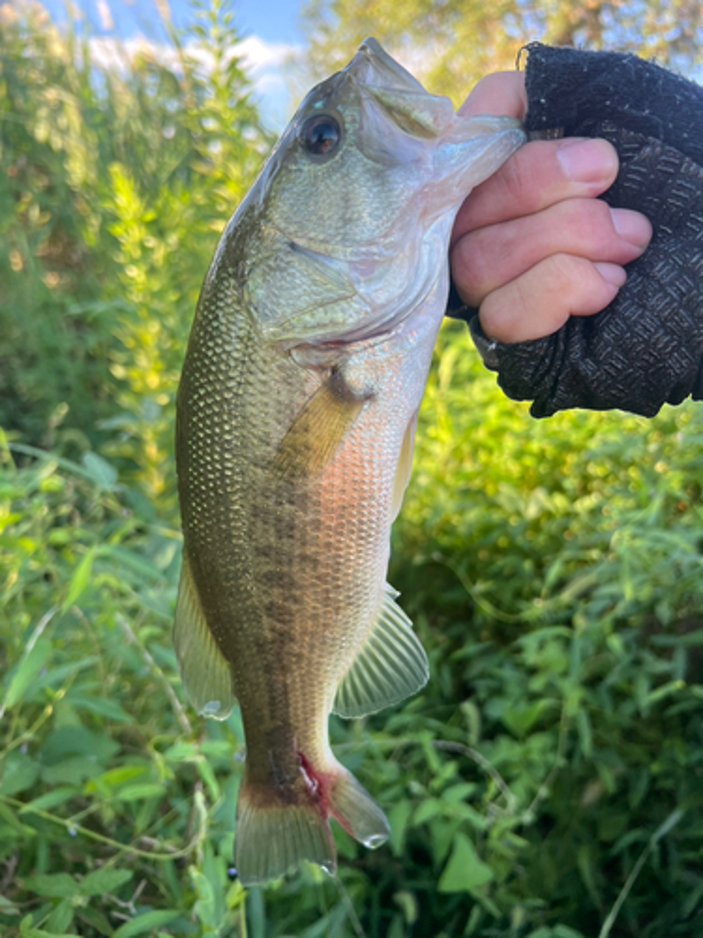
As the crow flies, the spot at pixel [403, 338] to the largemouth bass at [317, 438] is 4 centimetres.
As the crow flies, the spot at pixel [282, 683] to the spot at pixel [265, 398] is 10 centimetres.
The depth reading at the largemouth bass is 28 centimetres.
